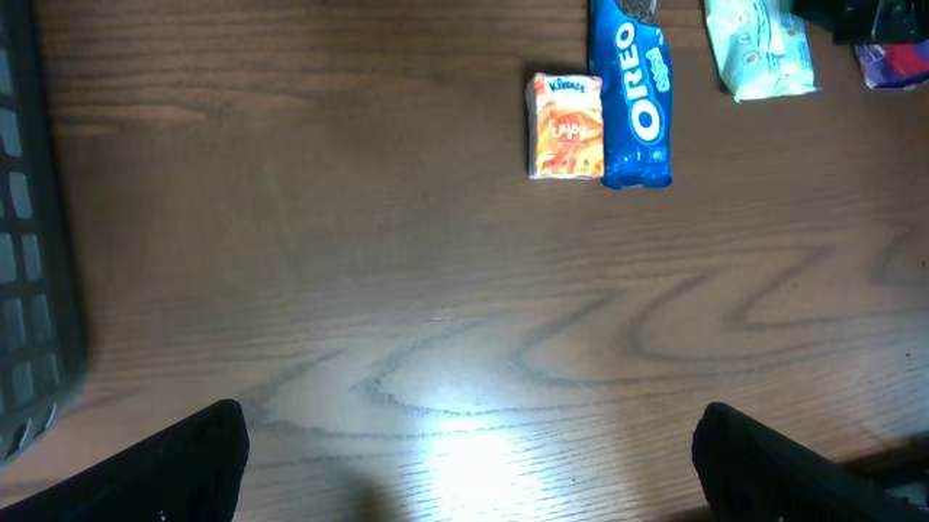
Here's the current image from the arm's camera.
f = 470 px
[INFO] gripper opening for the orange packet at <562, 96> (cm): 6
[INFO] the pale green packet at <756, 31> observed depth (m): 0.37
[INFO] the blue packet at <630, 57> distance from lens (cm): 34
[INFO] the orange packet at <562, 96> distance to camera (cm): 34
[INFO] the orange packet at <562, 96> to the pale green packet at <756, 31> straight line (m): 0.18
